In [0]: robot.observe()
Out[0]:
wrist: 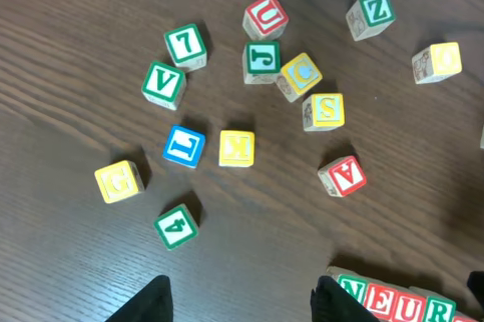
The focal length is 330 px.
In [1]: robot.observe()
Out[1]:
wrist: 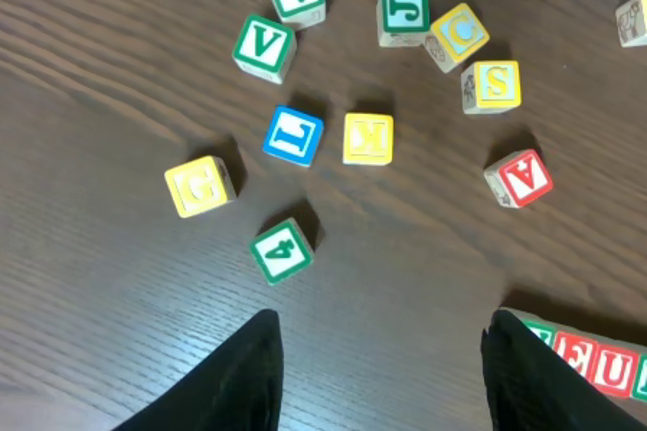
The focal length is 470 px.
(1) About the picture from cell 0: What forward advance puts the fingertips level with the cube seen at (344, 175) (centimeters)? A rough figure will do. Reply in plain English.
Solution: 20 centimeters or so.
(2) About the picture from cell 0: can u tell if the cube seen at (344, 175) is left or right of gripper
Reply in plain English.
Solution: The cube seen at (344, 175)? right.
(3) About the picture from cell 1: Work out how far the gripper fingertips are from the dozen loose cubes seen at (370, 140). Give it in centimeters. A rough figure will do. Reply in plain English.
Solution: Estimated at 20 centimeters.
